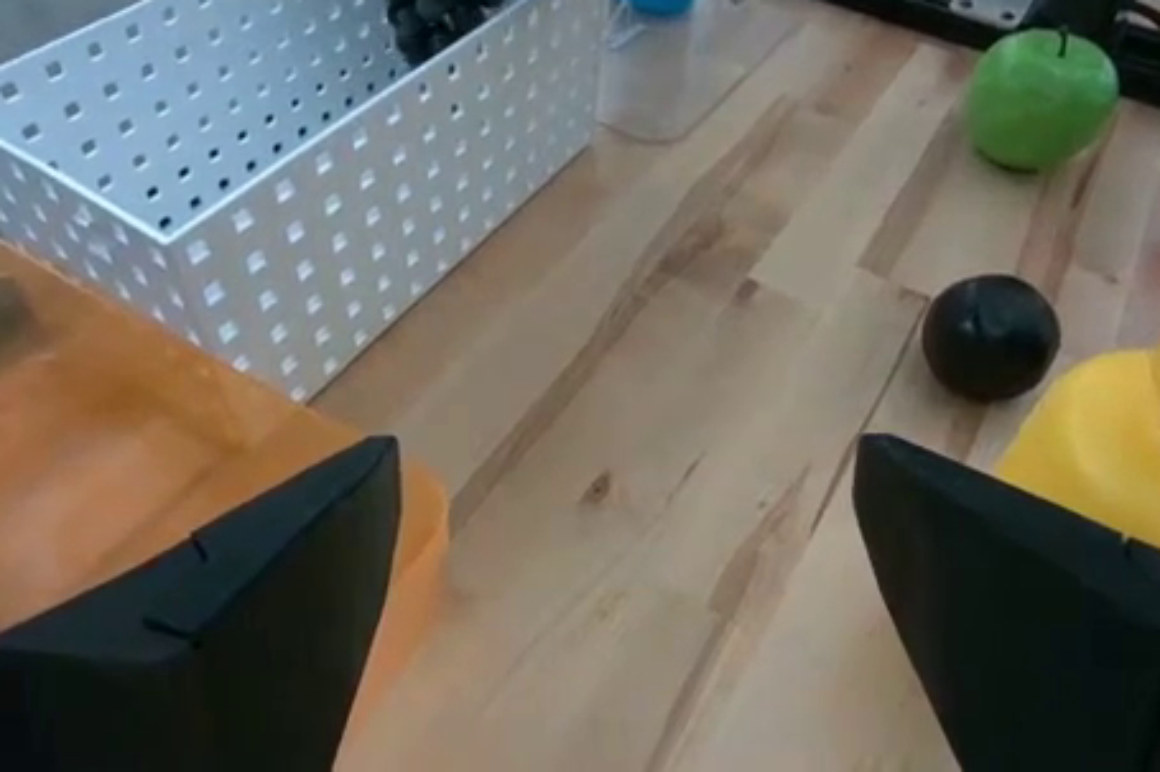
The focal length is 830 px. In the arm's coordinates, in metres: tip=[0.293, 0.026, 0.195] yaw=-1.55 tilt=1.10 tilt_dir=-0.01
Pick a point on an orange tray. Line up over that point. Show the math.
Orange tray: at (39, 454)
Where the gripper would land: below the image
Error right in the image ≈ -0.222 m
Error up in the image ≈ 0.136 m
Image right, in the arm's axes = (cos(yaw), sin(yaw)) = (cos(-1.55), sin(-1.55)) = (0.021, -1.000)
Image up, in the arm's axes = (-sin(yaw), cos(yaw)) = (1.000, 0.021)
Move = error right × image right + error up × image up = -0.222 × (0.021, -1.000) + 0.136 × (1.000, 0.021) = (0.131, 0.225) m
Goal = tip + move = (0.293, 0.026) + (0.131, 0.225) = (0.424, 0.251) m
Distance to move = √(0.131² + 0.225²) = 0.260 m
Lined up to begin with (within 0.02 m)? 0.260 ≥ 0.02, so no
